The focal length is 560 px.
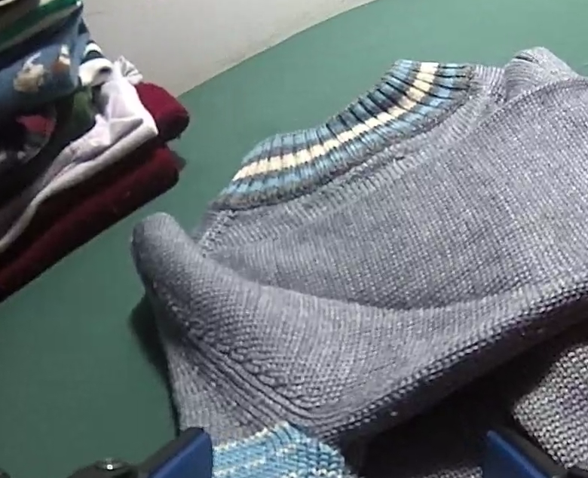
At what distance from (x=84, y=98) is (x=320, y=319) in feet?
0.902

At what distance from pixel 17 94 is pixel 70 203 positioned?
0.088 metres

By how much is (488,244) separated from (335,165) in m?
0.115

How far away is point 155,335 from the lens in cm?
27.1

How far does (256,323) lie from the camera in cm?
20.1

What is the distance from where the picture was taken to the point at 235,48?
0.579 metres

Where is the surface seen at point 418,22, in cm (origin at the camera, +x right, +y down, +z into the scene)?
(10.6, -19.5, 46.8)

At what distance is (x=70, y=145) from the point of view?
377 mm

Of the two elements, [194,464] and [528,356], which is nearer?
[194,464]

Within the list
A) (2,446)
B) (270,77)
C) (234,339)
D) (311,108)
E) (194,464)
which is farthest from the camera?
(270,77)

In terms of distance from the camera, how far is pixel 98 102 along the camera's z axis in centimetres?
40.7

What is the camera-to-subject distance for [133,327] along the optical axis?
28.4cm

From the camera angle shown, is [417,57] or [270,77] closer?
[417,57]

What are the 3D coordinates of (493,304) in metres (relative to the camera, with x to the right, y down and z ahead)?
(0.060, 0.019, 0.161)

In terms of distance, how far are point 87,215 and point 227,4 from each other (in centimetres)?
29.3

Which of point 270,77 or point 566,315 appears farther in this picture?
point 270,77

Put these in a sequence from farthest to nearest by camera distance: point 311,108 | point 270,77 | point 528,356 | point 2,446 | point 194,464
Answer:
1. point 270,77
2. point 311,108
3. point 2,446
4. point 528,356
5. point 194,464

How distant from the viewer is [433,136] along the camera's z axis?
286 mm

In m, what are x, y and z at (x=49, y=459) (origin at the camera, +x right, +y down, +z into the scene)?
(-0.119, 0.100, 0.234)

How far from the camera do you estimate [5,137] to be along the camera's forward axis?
359 mm

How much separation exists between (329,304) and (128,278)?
162mm

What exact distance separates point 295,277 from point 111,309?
12.3 centimetres

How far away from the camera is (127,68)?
506 mm
